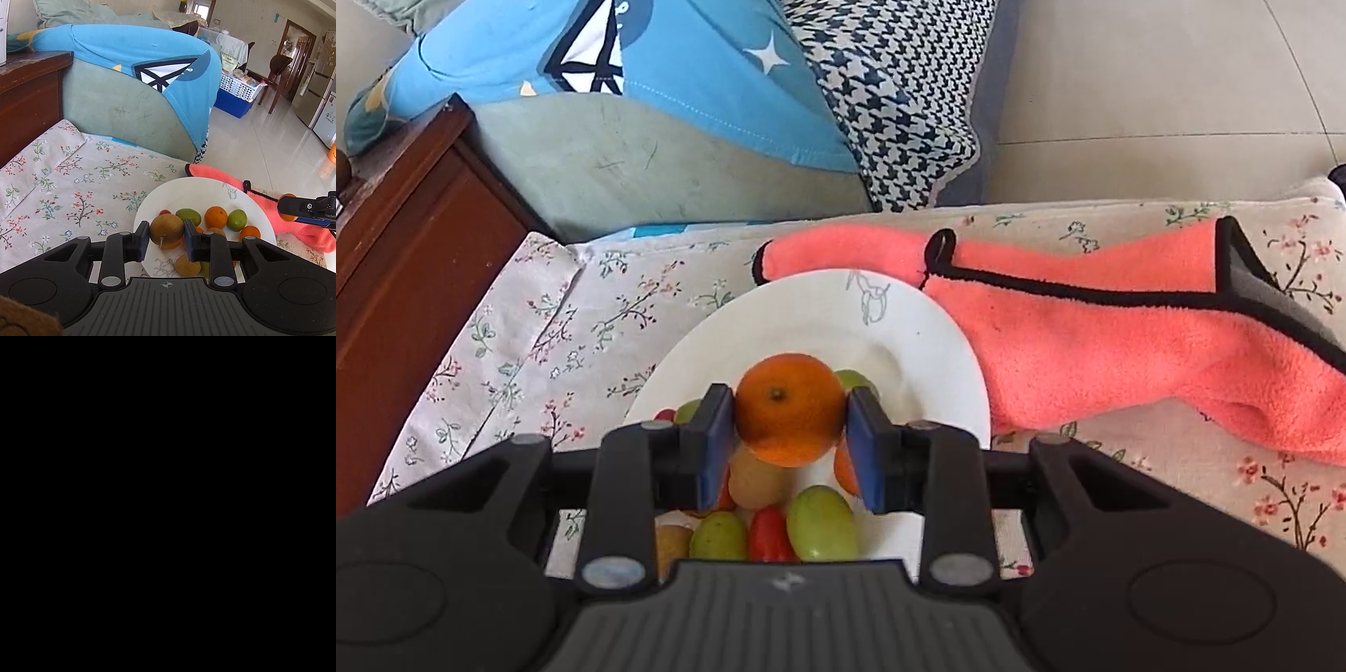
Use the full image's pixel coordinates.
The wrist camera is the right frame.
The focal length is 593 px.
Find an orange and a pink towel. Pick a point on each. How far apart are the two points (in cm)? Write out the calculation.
Orange: pixel (789, 407), depth ≈ 13.2 cm
Pink towel: pixel (1128, 330), depth ≈ 18.9 cm
Difference across the image ≈ 12.5 cm
Depth difference = 18.9 - 13.2 = 5.7 cm
Distance = √(difference across the image² + depth difference²) = √(12.5² + 5.7²) = 13.7 cm
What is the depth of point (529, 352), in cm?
46.1
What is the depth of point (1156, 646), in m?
0.04
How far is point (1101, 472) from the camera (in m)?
0.07
